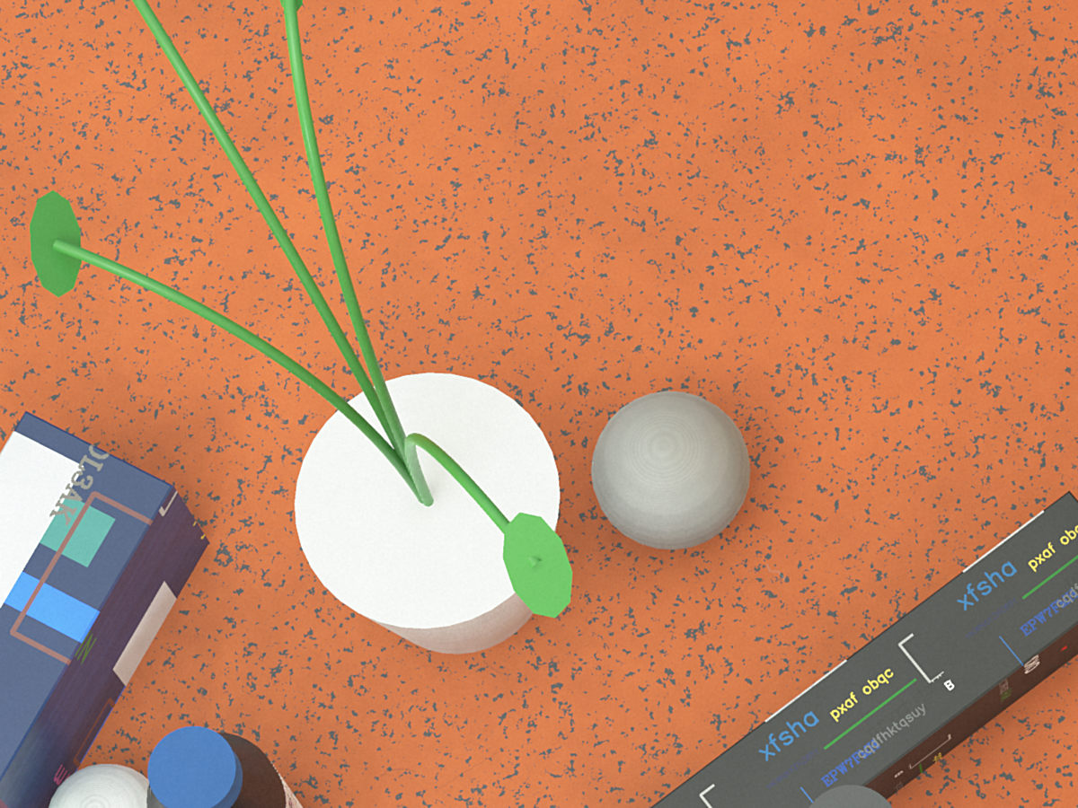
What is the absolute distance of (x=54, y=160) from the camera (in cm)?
189.8

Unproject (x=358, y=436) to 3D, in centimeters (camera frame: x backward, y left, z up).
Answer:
(-175.9, 6.3, -1.1)

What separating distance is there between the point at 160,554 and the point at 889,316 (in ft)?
0.92

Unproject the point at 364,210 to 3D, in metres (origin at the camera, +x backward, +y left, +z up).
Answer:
(-1.876, 0.065, 0.072)

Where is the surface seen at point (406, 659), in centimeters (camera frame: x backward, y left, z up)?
(-181.9, 4.8, -9.2)

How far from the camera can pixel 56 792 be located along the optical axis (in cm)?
178.8

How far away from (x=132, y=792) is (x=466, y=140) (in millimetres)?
283

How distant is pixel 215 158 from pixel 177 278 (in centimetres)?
4.9

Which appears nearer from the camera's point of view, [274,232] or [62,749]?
[274,232]

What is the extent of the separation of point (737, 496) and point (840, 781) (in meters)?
0.11

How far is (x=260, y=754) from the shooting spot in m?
1.72

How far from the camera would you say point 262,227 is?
187.9cm

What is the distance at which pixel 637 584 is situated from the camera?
181.8 cm

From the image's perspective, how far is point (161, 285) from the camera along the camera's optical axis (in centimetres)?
162.8

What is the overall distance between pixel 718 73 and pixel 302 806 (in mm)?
316

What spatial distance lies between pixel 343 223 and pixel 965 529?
0.26 meters

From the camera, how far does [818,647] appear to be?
1802mm

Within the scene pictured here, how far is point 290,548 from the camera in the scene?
6.031ft

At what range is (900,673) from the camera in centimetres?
175.5

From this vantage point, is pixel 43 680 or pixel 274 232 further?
pixel 43 680
